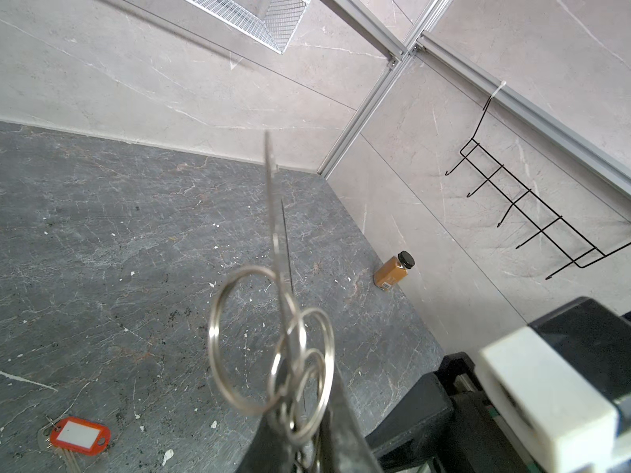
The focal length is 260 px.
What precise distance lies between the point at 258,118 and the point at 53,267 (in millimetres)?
509

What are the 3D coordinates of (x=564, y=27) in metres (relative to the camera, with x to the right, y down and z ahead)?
(0.516, -0.406, 0.541)

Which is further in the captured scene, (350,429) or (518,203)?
(518,203)

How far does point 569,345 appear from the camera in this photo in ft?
0.284

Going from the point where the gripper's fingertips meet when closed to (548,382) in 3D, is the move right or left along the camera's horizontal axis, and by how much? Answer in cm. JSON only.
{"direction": "right", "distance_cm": 7.5}

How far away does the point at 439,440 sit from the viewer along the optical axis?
163 mm

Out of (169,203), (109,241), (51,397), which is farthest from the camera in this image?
(169,203)

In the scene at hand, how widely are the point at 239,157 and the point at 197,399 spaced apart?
1.855ft

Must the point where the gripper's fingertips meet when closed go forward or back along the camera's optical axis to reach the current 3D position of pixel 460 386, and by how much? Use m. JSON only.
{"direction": "forward", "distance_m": 0.067}

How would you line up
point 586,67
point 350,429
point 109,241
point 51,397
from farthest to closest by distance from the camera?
point 586,67 → point 109,241 → point 51,397 → point 350,429

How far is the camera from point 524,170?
0.600 metres

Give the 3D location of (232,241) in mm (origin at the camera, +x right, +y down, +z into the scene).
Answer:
(-163, 8, 516)

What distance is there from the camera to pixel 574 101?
0.539 meters

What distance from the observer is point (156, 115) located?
53.8cm

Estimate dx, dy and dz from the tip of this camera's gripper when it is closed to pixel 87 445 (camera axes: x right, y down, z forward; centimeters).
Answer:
(-21.5, 13.9, 16.0)

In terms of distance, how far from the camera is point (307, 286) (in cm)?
55.5

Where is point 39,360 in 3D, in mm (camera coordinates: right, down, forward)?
(-285, 120, 272)

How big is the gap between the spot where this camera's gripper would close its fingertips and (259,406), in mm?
325

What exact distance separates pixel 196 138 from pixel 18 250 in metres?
0.395

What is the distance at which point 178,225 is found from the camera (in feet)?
1.534

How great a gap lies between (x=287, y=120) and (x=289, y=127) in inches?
0.94

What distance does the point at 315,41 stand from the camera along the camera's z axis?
1.975ft

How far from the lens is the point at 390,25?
67.4cm

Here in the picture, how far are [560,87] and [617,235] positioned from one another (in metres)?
0.298

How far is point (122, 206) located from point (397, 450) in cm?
48.2

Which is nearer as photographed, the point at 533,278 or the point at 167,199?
the point at 167,199
